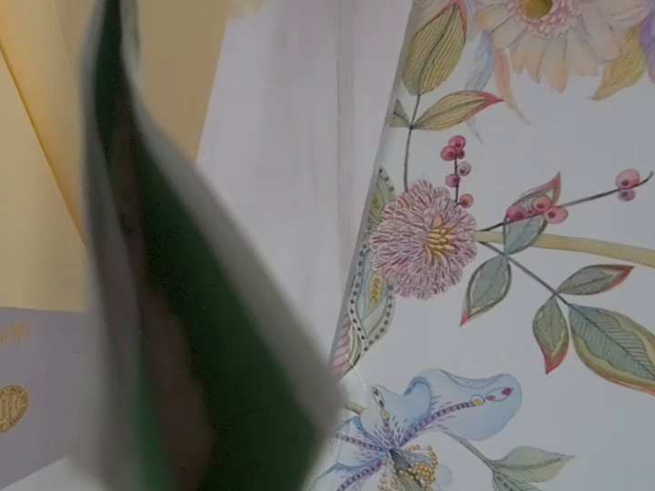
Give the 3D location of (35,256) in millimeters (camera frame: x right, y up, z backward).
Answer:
(-138, -4, -265)

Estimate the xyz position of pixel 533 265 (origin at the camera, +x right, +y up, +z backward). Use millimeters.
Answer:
(144, -16, -505)

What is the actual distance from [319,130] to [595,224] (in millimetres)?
202

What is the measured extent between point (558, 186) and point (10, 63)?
38.9cm

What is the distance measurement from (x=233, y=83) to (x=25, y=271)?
0.514ft

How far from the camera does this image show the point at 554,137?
0.496 meters

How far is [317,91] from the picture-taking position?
0.422 m

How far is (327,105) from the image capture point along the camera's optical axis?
43.5 cm

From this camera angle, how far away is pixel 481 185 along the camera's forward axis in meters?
0.522

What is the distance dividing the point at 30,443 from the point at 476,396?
360 millimetres

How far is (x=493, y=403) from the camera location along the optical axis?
520mm

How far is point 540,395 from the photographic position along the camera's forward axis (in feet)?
1.650

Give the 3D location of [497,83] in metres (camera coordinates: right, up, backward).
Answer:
(0.118, 0.112, -0.514)

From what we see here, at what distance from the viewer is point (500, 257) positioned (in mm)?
516

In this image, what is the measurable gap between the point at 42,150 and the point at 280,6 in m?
0.174

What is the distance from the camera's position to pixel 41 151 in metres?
0.257

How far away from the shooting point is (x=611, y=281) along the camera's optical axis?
48.0cm

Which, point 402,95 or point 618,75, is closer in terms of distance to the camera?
point 618,75

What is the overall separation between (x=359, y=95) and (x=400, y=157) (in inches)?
3.92
